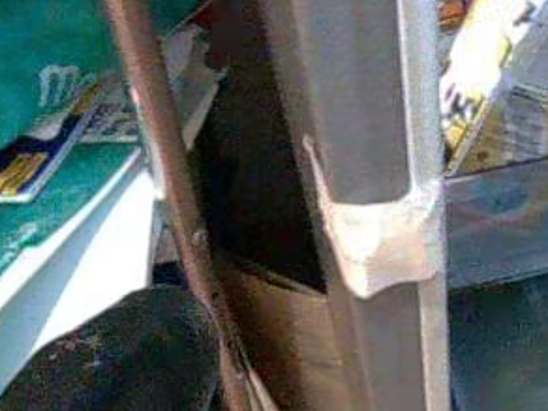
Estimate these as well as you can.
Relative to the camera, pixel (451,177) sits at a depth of 41 cm.
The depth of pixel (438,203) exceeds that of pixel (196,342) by 12 cm.
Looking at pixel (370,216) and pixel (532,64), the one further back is pixel (532,64).
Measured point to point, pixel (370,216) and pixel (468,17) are 23 cm apart.
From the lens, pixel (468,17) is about 41 cm away.
